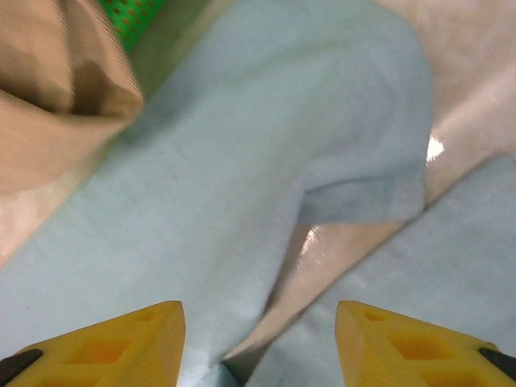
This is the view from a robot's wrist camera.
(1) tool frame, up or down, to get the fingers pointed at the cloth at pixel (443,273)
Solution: down
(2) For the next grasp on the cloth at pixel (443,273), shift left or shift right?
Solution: right
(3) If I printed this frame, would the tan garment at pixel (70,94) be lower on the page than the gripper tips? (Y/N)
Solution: N
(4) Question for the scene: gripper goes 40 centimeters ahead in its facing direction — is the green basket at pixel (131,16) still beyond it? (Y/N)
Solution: N
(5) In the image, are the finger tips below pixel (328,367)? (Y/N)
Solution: N
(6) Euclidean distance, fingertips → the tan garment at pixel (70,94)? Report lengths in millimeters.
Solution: 141 millimeters
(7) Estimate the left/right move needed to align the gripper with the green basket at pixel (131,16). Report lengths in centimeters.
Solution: 8.3 centimeters to the left
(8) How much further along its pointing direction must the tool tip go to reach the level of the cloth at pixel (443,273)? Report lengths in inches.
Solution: 3.1 inches
